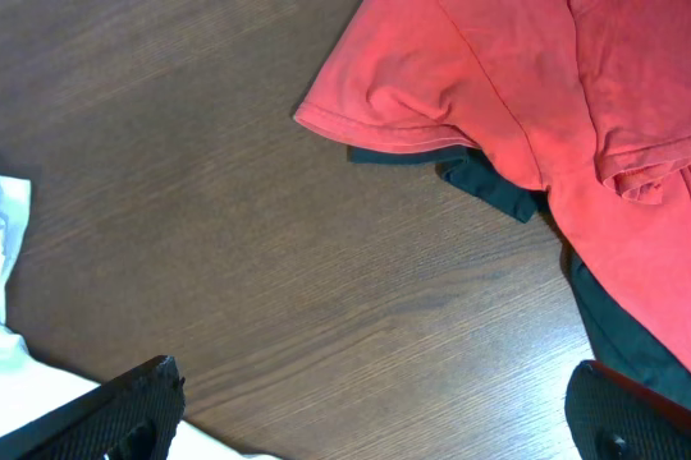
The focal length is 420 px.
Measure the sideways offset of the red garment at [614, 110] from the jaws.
Right by 18.9 centimeters.
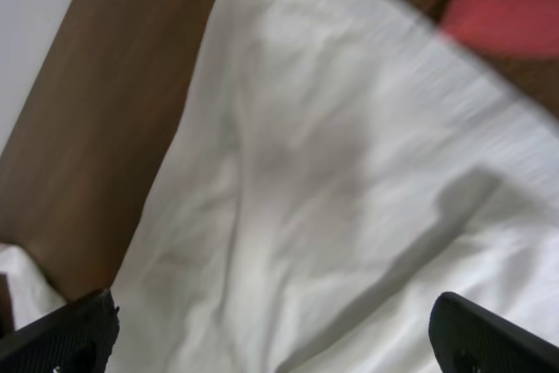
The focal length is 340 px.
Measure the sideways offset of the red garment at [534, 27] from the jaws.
Right by 10.0 centimeters.
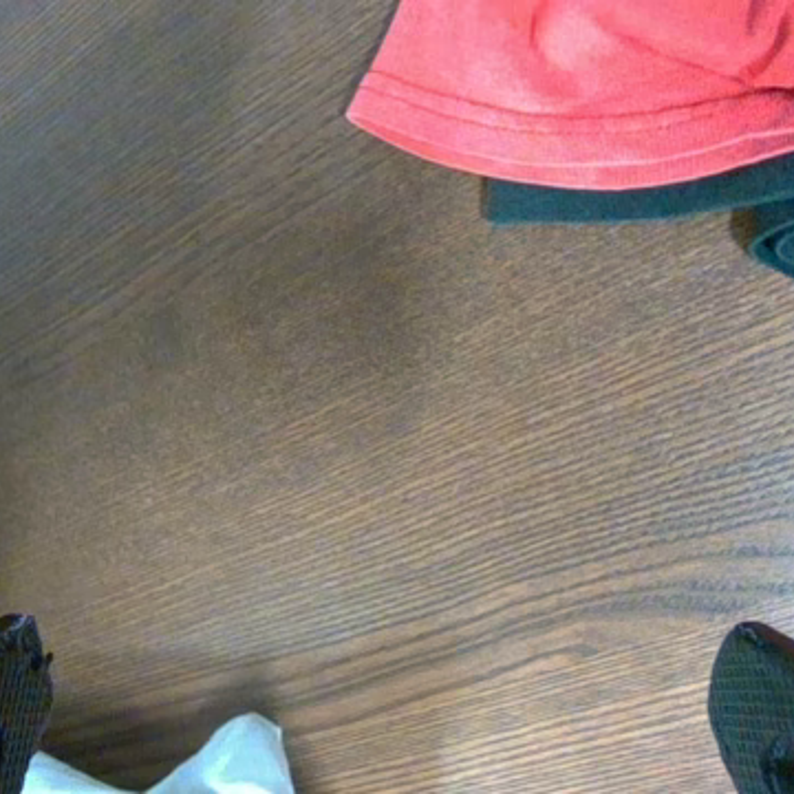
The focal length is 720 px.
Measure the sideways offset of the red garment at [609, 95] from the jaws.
Right by 6.6 centimeters.
